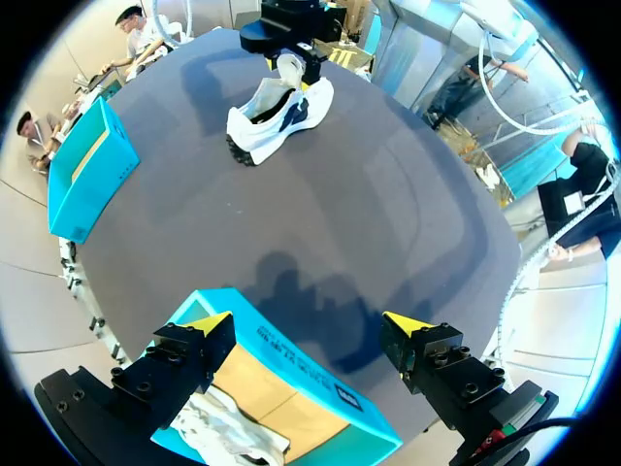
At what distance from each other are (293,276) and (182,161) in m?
0.35

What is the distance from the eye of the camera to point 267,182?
1.239 feet

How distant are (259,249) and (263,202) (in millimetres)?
88

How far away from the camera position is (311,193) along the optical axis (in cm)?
38.0

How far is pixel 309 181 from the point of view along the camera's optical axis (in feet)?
1.26

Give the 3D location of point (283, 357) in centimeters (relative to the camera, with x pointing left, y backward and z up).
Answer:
(3.2, -22.8, -15.3)

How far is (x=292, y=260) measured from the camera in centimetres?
35.1

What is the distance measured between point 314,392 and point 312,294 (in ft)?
0.57

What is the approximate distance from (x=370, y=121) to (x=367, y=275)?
0.37 metres

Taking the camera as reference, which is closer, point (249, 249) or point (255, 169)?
point (249, 249)

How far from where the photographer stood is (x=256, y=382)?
11.54 inches

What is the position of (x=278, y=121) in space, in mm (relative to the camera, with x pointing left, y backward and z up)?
(55, -330, 211)

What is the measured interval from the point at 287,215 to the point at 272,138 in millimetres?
157

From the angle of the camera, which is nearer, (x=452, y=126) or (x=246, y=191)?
(x=246, y=191)

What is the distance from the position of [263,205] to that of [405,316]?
13.48 inches

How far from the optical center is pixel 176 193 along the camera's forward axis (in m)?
0.36

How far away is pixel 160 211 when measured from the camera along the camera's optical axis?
34.7cm

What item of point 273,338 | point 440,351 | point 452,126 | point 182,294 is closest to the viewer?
point 440,351

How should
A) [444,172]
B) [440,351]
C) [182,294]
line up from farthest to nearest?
1. [444,172]
2. [182,294]
3. [440,351]

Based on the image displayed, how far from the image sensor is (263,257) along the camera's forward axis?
34.8 centimetres

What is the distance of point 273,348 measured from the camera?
0.761 ft

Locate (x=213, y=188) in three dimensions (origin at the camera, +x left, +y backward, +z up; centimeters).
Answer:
(18.7, -36.6, 9.6)

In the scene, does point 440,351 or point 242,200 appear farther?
point 242,200
